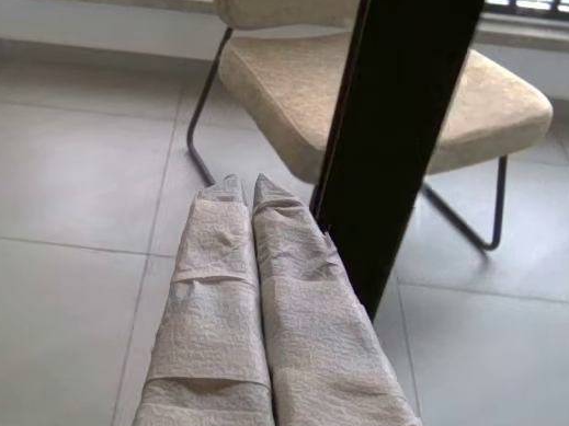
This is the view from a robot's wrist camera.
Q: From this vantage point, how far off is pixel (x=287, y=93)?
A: 154 cm.
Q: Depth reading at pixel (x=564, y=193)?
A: 206 cm.
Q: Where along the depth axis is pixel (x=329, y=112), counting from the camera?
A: 150 cm.
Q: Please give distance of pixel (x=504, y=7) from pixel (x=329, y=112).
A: 105 cm.
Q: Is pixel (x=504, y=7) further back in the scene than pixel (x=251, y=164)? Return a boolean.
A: True
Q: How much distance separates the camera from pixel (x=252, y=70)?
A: 161 cm.
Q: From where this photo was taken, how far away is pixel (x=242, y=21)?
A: 173 cm.
